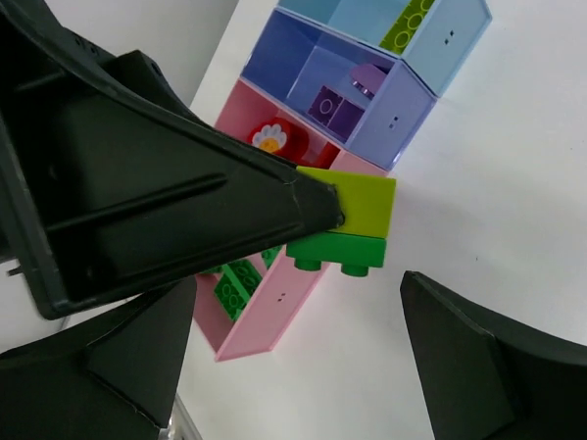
Where along the depth axis is the spot at pixel (89, 336), counting from the camera in meters?
Approximately 0.085 m.
Where along the depth axis is the spot at pixel (330, 206), counting from the camera in meters?
Approximately 0.115 m.
Where along the depth axis is the spot at pixel (87, 408), counting from the camera in meters?
Approximately 0.074 m.
Where along the depth axis is the spot at pixel (473, 333), counting from the camera in meters?
Approximately 0.086 m.
Where along the depth axis is the spot at pixel (328, 104), counting from the camera in meters?
Approximately 0.351 m.
Where along the depth axis is the spot at pixel (556, 281), counting from the camera in meters?
Approximately 0.255 m.
